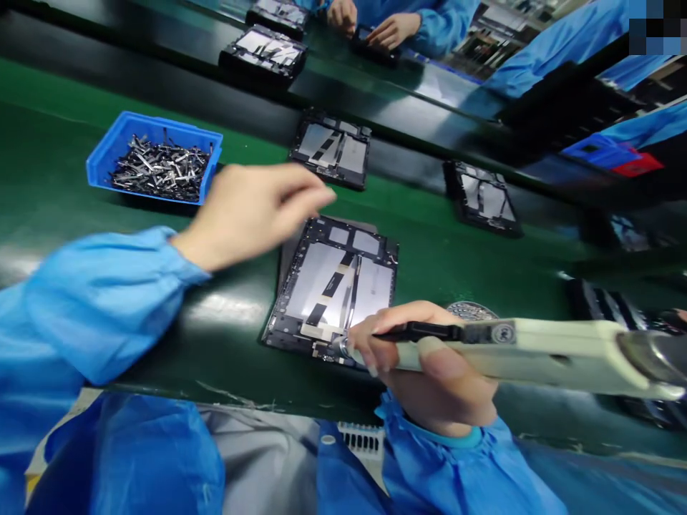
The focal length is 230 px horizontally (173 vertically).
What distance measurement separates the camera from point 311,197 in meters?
0.176

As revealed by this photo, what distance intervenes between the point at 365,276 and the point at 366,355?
170 millimetres

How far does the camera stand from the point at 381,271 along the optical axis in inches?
13.88

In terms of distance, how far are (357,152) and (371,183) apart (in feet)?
0.321

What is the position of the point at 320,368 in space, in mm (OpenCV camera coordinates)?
(-26, 164, 256)

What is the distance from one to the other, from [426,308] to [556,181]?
1.128m

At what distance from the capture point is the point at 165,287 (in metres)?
0.113

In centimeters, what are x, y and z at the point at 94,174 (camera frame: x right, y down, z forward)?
(-25.3, -11.8, 16.7)

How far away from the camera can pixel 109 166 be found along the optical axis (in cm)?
18.8

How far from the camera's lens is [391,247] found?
38.3 centimetres

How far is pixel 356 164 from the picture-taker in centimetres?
46.5

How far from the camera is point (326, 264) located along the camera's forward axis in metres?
0.308

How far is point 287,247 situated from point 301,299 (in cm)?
9.1

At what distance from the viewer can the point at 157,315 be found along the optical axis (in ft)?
0.409

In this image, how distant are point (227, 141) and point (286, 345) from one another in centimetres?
43.7

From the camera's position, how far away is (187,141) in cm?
25.3

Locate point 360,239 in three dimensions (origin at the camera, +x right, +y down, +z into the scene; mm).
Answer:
(21, -35, 361)
